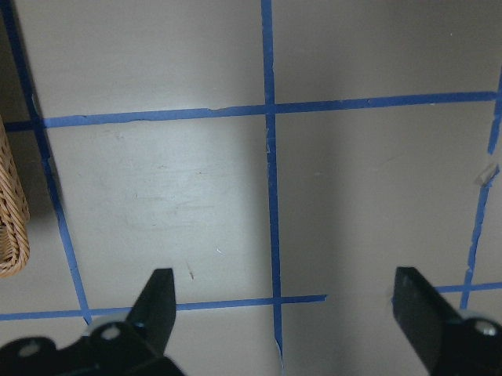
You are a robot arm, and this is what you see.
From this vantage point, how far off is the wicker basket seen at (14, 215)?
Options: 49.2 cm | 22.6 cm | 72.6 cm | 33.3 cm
33.3 cm
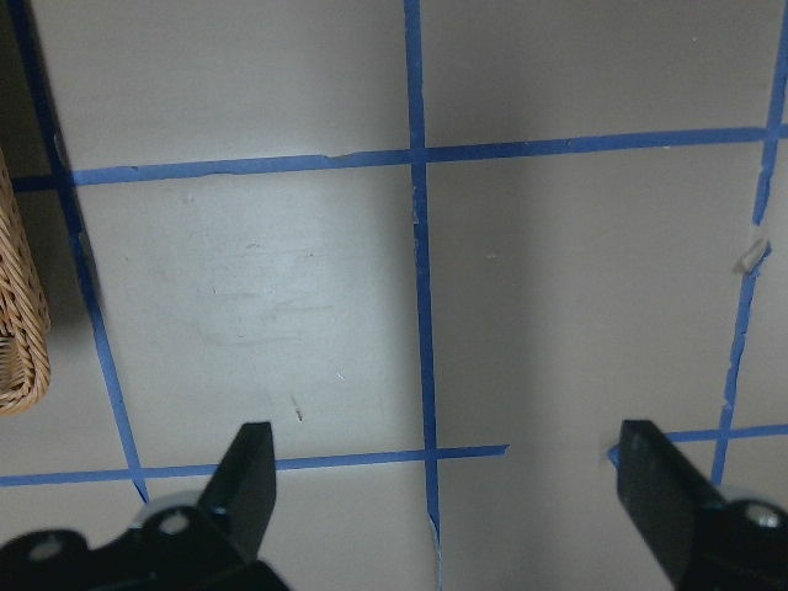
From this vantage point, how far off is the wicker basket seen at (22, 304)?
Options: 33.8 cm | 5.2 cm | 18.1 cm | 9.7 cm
33.8 cm
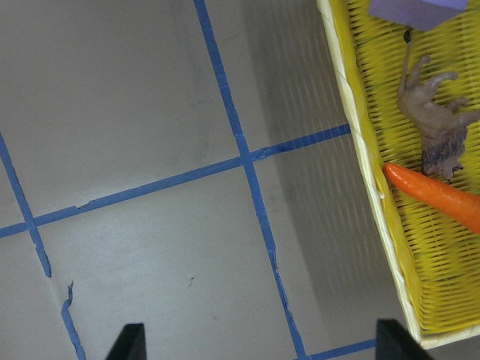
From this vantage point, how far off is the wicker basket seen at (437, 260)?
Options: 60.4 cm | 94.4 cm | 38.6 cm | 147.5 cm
38.6 cm
